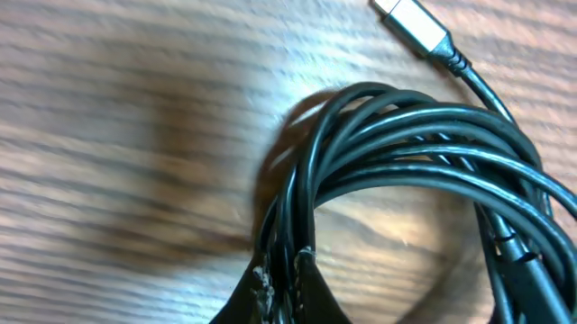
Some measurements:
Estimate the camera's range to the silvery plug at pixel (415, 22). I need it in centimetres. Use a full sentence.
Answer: The depth of the silvery plug at pixel (415, 22) is 10.4 centimetres.
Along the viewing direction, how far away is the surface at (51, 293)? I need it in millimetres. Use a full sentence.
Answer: The surface at (51, 293) is at a depth of 95 millimetres.
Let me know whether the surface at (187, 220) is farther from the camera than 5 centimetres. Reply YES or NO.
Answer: YES.
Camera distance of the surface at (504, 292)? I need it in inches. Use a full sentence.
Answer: From the viewpoint of this photo, the surface at (504, 292) is 4.1 inches away.
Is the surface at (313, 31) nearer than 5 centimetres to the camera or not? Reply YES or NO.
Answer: NO.
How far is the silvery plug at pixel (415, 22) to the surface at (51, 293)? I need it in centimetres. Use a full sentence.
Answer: The vector from the silvery plug at pixel (415, 22) to the surface at (51, 293) has a length of 15.4 centimetres.
